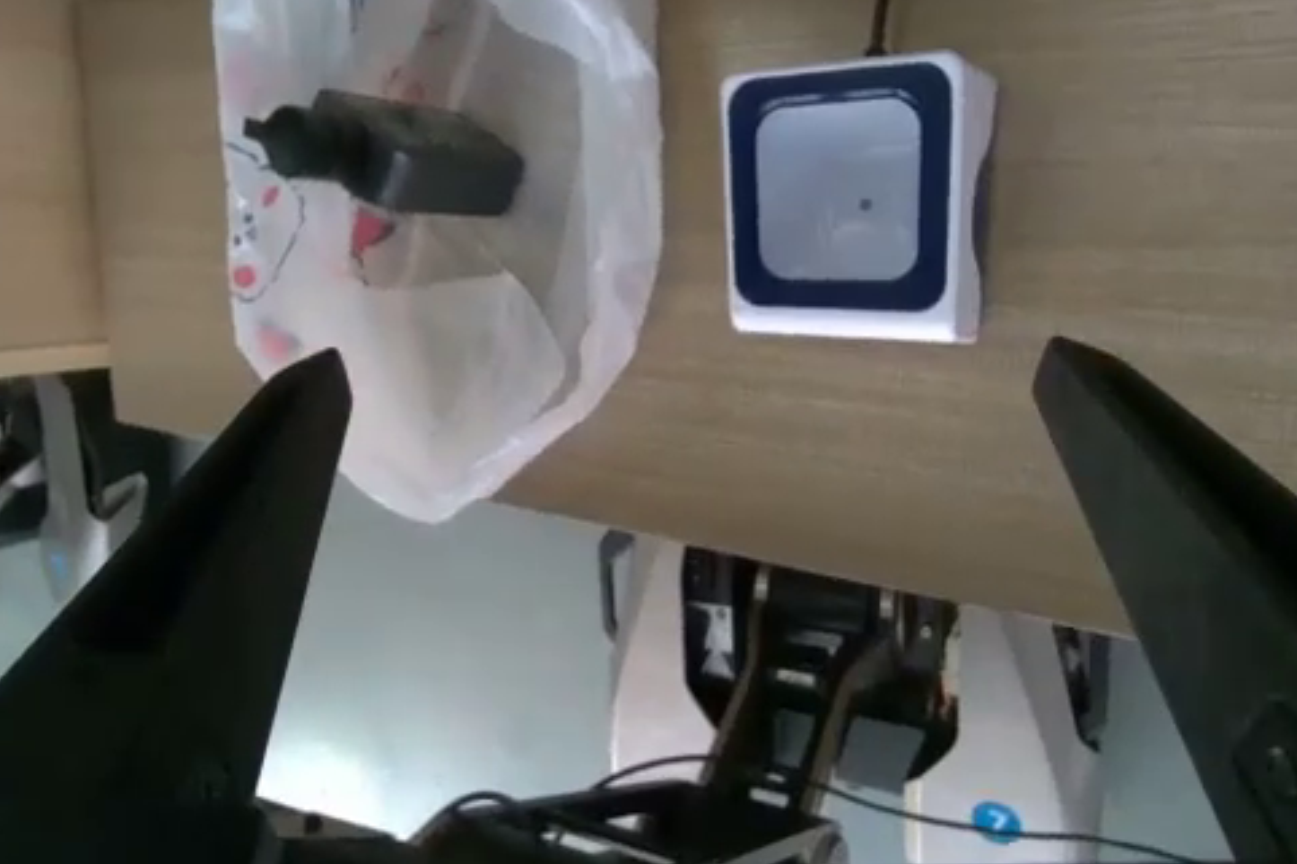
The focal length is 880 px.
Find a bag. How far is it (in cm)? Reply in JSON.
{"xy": [474, 310], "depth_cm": 50.6}
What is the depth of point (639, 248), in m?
0.418
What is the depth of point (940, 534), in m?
0.395
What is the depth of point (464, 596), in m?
1.584
